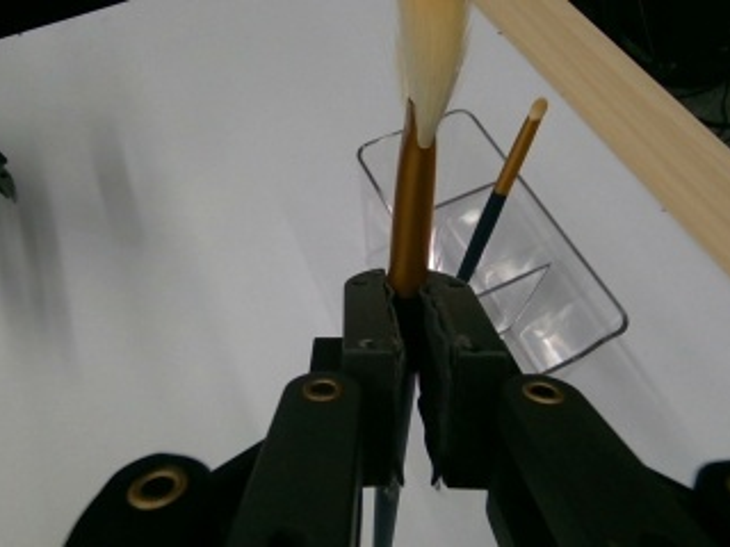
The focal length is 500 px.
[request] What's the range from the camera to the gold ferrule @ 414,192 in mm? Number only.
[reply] 92
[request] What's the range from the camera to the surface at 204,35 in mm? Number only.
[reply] 432
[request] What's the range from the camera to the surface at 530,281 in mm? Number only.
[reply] 235
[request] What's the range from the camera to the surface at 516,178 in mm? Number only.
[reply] 226
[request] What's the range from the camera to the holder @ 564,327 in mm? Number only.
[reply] 235
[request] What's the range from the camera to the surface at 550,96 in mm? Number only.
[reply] 383
